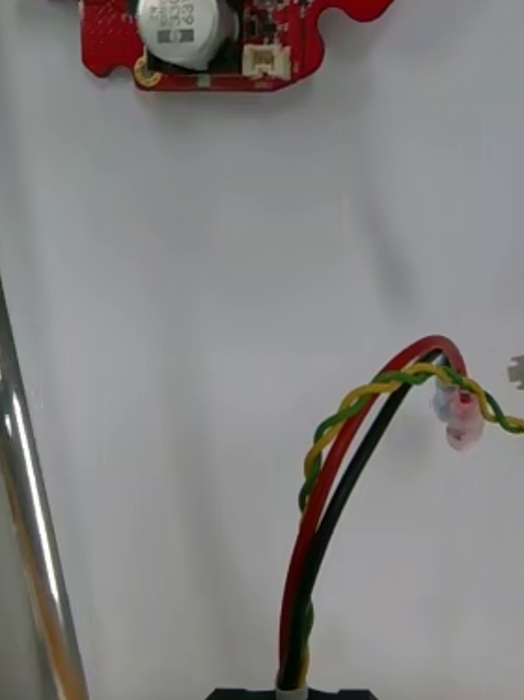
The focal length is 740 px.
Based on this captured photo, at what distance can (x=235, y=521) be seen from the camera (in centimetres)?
18.4

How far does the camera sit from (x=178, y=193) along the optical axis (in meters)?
0.165

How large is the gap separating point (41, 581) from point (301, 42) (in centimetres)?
14.2

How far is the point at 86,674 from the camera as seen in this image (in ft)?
0.653

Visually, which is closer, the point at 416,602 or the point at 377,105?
the point at 377,105

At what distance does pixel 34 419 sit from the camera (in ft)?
0.594

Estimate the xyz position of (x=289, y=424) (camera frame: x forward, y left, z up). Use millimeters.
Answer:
(176, -7, -18)

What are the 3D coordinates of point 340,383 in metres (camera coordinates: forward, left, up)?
(0.173, -0.018, -0.008)

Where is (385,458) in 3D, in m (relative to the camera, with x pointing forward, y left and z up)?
(0.177, -0.030, -0.026)

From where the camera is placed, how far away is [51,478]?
185 mm

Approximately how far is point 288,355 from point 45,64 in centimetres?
8.3

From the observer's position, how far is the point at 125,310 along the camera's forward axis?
172 millimetres

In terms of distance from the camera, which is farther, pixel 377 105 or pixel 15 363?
pixel 15 363

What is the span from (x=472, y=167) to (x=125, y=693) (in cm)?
16.2

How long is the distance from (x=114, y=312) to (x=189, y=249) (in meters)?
0.023

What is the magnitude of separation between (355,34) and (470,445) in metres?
0.096

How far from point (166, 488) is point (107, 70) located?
0.318 feet

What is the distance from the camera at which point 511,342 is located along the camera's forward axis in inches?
6.61

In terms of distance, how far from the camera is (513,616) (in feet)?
0.610

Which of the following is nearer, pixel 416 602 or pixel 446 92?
pixel 446 92

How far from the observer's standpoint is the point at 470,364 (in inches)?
6.68
